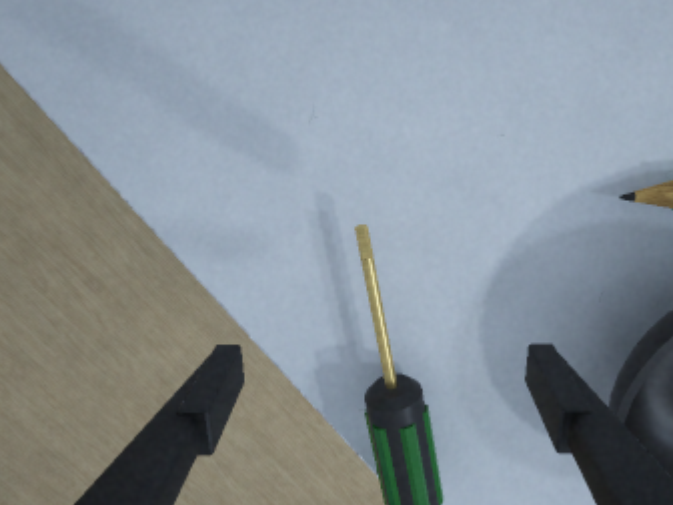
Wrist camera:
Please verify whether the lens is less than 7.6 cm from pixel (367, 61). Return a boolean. False
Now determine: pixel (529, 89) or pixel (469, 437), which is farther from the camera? Pixel (469, 437)
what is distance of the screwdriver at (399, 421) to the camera 17.1 cm
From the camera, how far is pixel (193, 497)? 118.6 cm
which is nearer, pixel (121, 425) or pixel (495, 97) Pixel (495, 97)
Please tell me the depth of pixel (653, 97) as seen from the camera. 14.6 cm
